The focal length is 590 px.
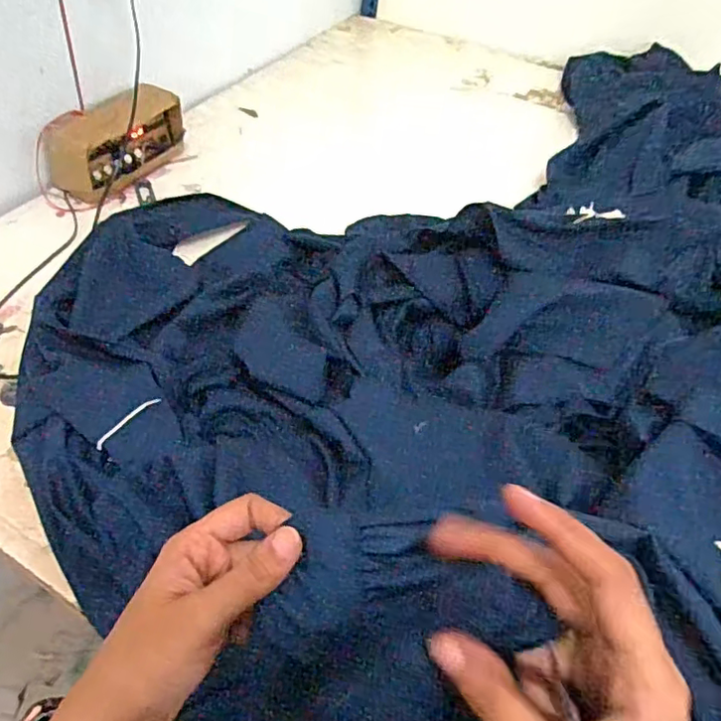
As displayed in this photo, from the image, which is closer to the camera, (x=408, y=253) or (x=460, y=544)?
(x=460, y=544)

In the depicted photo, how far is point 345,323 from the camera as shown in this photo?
1.886ft

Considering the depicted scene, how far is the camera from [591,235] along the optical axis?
62.6cm

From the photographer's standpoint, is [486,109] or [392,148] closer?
[392,148]

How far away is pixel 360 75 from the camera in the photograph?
3.462 ft

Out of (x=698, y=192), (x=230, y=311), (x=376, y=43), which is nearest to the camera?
(x=230, y=311)

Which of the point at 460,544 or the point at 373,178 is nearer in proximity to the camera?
the point at 460,544

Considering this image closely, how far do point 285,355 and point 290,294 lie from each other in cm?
8.6

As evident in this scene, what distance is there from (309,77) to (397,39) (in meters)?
0.241

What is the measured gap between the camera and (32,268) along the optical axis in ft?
2.007

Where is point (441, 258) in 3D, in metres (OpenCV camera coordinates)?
(0.078, -0.103, 0.628)

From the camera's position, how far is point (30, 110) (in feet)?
2.199

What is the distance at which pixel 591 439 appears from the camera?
0.474 m

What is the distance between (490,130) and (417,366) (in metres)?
0.573

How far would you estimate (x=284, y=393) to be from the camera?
50.0cm

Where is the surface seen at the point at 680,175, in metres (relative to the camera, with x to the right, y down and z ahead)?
(0.385, -0.225, 0.799)

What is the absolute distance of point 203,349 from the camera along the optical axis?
513 millimetres

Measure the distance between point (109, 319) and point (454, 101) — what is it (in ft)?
2.466

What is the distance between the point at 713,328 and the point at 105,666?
1.752 ft

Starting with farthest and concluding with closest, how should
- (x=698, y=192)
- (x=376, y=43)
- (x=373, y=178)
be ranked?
(x=376, y=43) > (x=373, y=178) > (x=698, y=192)

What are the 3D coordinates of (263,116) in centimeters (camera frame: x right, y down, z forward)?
(-15.5, -37.5, 91.5)

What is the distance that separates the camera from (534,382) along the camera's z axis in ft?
1.728

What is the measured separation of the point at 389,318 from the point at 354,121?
1.623 ft
